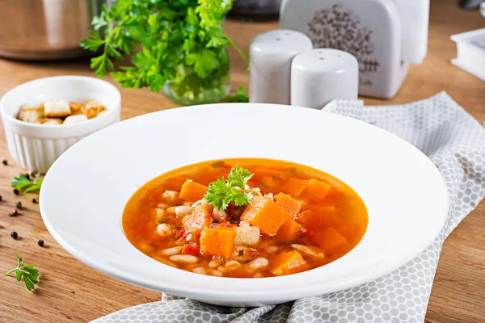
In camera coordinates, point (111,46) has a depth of 88.8 centimeters.
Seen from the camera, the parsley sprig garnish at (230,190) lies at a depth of 65.4 centimeters.
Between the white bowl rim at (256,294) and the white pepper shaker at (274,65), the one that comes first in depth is the white bowl rim.
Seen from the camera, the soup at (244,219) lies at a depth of 65.1 centimeters.
